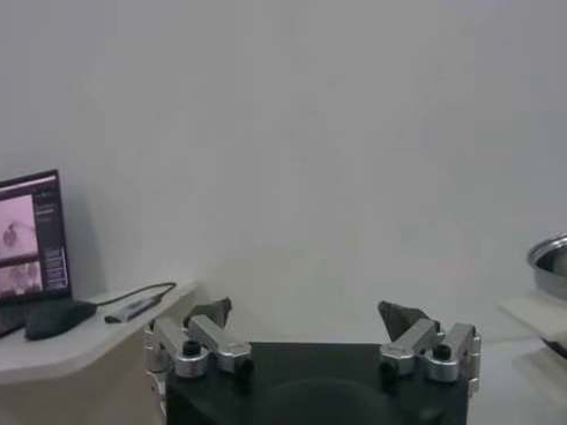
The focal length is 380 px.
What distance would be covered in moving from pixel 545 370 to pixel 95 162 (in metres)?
0.804

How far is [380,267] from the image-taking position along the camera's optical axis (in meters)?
0.692

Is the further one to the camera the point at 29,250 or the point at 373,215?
the point at 29,250

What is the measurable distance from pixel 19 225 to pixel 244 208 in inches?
17.37

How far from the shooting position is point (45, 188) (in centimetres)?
73.1

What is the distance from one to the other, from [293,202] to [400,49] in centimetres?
33.0

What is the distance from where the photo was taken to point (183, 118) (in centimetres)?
73.9

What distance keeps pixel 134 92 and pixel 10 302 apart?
47.1 centimetres

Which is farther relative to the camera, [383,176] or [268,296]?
[268,296]

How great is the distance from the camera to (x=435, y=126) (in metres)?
0.657

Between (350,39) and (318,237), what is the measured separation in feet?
1.182

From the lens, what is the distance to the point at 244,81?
0.713 metres

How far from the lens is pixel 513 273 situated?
65.2cm

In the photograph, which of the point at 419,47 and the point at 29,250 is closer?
the point at 419,47

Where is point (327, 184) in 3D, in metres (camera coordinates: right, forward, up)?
(0.081, 0.697, 0.052)

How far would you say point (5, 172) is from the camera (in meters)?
0.824

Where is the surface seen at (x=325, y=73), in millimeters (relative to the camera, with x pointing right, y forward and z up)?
(75, 686, 251)

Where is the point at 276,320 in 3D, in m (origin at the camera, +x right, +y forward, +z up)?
(-0.013, 0.736, -0.209)

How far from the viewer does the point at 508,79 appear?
2.072 feet

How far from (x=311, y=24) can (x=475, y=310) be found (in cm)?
59.3

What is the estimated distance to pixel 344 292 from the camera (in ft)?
2.321
